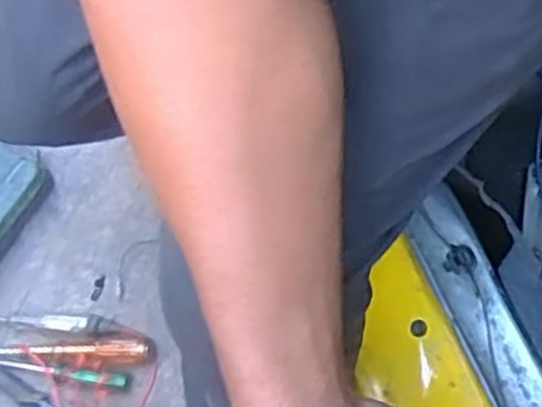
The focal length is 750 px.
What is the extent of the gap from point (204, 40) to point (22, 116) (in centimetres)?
33.0

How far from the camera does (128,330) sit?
87.8 centimetres

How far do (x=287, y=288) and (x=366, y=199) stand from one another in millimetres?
73

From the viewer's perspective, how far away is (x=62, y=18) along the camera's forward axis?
514 mm

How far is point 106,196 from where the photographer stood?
941 millimetres

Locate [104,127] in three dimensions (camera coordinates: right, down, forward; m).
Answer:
(-0.118, -0.059, 0.588)

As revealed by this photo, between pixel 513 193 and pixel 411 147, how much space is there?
0.311m

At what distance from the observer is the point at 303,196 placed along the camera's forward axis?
29.8 cm

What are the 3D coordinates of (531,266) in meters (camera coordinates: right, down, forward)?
(0.186, 0.045, 0.521)

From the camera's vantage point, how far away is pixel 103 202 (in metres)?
0.941

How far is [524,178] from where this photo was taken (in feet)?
2.055

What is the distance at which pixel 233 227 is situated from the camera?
0.945ft

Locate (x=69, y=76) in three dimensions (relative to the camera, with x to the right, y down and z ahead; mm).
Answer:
(-133, -89, 540)

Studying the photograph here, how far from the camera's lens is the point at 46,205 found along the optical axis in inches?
37.42

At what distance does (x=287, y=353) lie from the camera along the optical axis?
0.303 meters

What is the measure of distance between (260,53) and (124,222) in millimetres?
674
